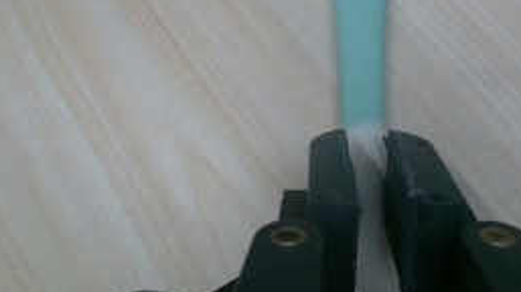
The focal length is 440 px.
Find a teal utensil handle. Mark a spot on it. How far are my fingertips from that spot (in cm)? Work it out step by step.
Where the fingertips would meet: at (362, 165), depth: about 11.2 cm
Teal utensil handle: at (355, 15), depth: about 12.2 cm
Ahead = object depth - fingertip depth = 12.2 - 11.2 = 1.0 cm
Right of the fingertips: about -0.1 cm
Down from the fingertips: about -4.1 cm
Total distance = sqrt(ahead^2 + right^2 + down^2) = sqrt(1.0^2 + (-0.1)^2 + (-4.1)^2) = 4.2 cm
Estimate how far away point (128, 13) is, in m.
0.13
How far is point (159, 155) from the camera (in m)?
0.12
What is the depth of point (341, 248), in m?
0.07
